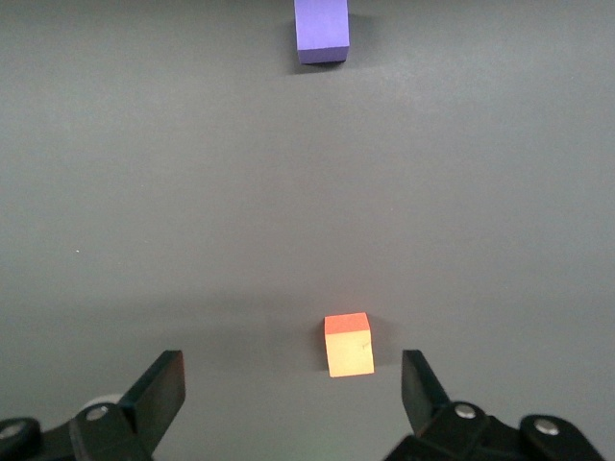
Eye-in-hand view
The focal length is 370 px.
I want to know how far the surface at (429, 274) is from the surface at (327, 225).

Roughly 163 mm

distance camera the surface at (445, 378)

Roughly 561 mm

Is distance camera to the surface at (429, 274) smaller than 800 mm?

Yes

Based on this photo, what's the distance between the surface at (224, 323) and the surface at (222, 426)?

Roughly 176 mm

